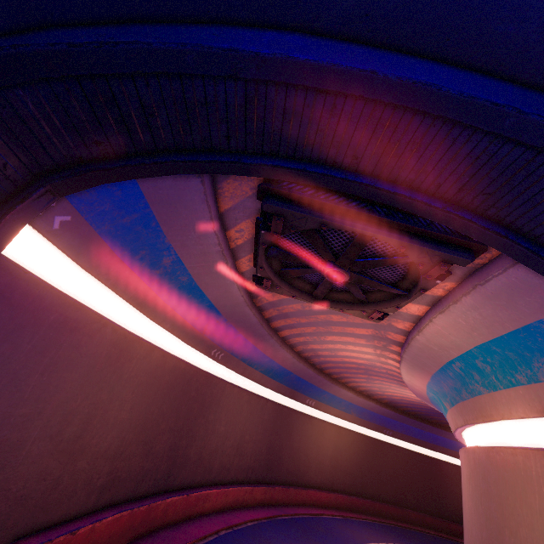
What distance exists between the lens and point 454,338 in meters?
10.1

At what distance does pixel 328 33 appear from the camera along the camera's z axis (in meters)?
4.55

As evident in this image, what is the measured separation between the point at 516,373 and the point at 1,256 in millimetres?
14164

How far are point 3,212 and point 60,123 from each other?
192 centimetres

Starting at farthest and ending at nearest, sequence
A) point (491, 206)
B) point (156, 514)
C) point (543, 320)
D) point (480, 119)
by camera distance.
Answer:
point (156, 514)
point (543, 320)
point (491, 206)
point (480, 119)

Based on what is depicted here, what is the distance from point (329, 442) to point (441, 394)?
20291 mm

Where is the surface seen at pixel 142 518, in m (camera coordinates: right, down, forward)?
(-5.91, 11.26, 12.41)

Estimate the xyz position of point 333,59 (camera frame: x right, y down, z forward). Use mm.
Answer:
(974, -3364, 4297)

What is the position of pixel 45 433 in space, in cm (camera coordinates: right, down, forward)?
(-664, 472, 798)

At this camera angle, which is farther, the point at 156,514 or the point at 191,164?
the point at 156,514

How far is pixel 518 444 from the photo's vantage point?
9.74 meters

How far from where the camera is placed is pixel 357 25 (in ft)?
14.4

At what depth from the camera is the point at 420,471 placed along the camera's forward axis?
35656 millimetres

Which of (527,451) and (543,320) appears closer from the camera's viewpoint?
(543,320)

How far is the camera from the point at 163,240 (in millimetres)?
8930

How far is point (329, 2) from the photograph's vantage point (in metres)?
4.21

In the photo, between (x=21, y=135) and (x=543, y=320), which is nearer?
(x=21, y=135)

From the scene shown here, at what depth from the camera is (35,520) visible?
8.27 metres

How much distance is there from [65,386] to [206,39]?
32.0 feet

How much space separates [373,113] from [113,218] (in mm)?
6741

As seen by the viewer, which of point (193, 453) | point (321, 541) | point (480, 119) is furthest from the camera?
point (321, 541)

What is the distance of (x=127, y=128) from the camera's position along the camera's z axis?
533 centimetres

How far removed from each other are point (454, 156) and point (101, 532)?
16425mm
